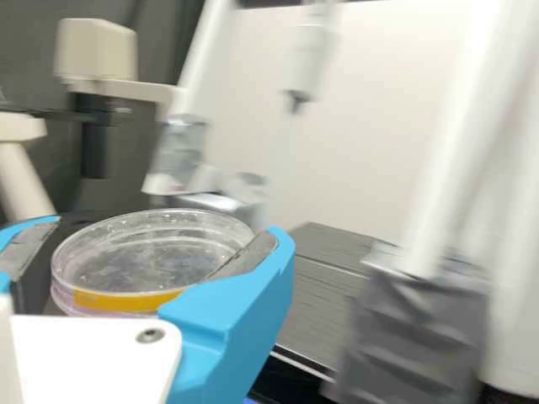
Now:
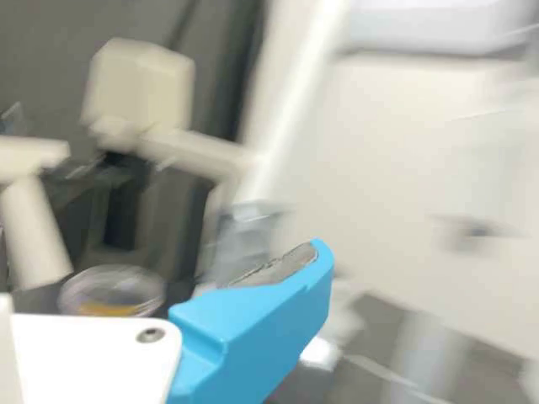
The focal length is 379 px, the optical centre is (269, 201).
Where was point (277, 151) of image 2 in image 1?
[192, 76]
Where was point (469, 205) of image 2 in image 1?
[291, 80]
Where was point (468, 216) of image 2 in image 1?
[290, 86]
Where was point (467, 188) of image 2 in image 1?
[290, 70]
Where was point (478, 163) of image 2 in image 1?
[294, 54]
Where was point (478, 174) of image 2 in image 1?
[294, 61]
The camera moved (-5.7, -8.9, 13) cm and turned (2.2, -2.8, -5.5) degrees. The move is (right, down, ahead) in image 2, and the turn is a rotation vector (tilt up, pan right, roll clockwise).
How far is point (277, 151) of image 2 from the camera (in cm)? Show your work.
In image 1: (192, 76)
Lens distortion: small
Without the rotation = (192, 76) rotated by (-2.2, 2.8, 5.5) degrees = (223, 87)
Disparity in y = 87 - 151 = -64 px
Pixels from centre = 87 - 201 = -114 px
Depth = (focal length * move down - pixels from centre * move ahead) / disparity = (379 * (-8.9) - (-114) * 13) / (-64) = (-3373.1 - (-1482)) / (-64) = -1891.1 / (-64) = 29.5 cm
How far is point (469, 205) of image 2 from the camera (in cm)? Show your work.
In image 1: (291, 80)
Lens distortion: small
Without the rotation = (291, 80) rotated by (-2.2, 2.8, 5.5) degrees = (320, 99)
Disparity in x = 320 - 469 = -149 px
Pixels from centre = 320 - 269 = 51 px
Depth = (focal length * move right - pixels from centre * move ahead) / disparity = (379 * (-5.7) - 51 * 13) / (-149) = (-2160.3 - 663) / (-149) = -2823.3 / (-149) = 18.9 cm
